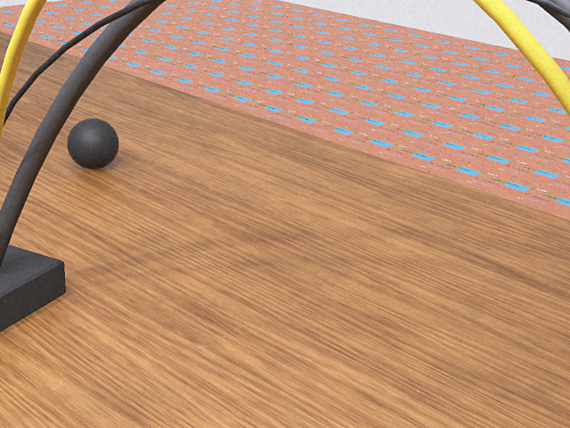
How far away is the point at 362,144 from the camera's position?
3.431 m

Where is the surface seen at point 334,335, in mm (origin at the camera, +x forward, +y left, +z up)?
(620, -34, -84)

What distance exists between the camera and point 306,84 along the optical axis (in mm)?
4242

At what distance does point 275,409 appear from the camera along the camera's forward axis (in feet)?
1.764

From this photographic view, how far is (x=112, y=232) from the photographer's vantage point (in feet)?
2.510

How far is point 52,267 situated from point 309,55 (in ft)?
13.983

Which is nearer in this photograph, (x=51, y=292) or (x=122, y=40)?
(x=122, y=40)

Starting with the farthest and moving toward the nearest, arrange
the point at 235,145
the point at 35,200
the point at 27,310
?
the point at 235,145, the point at 35,200, the point at 27,310

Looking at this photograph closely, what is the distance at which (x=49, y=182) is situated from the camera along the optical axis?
86.6 centimetres

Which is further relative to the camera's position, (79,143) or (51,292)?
(79,143)

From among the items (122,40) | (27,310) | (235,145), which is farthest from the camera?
(235,145)

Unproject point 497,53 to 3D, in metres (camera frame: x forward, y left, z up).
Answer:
(5.026, -1.183, 0.890)

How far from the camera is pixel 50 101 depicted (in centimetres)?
112.3

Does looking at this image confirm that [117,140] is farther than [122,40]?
Yes

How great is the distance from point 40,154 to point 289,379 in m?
0.219

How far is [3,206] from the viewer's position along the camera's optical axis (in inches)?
23.95

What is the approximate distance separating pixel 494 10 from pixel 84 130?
57.7 cm

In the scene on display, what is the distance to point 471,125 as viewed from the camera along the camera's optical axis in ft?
12.233

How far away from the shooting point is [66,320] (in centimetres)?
62.5

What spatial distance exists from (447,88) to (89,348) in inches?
151.37

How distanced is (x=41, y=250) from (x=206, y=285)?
0.146m

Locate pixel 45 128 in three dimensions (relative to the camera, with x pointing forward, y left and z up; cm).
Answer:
(58.7, 15.5, 5.5)

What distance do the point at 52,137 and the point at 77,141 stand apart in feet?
0.948
